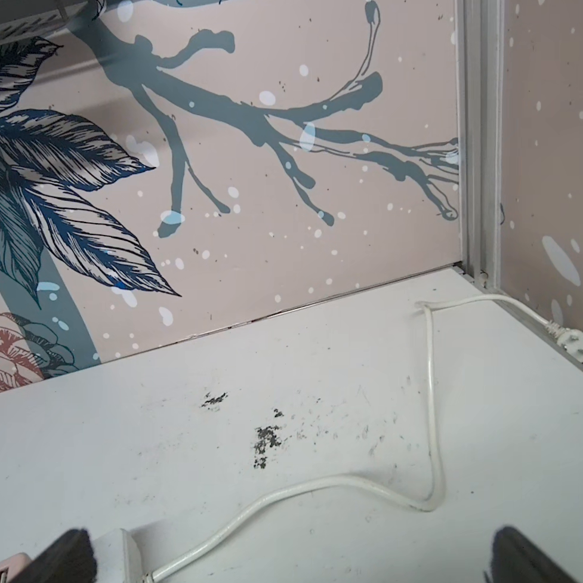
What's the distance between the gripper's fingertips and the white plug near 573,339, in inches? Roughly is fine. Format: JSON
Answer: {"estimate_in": 17}
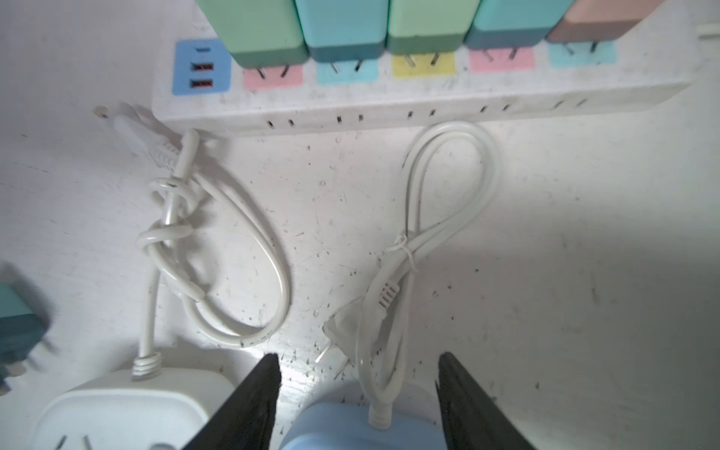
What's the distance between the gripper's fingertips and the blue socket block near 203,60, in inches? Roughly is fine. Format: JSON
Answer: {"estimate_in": 7}
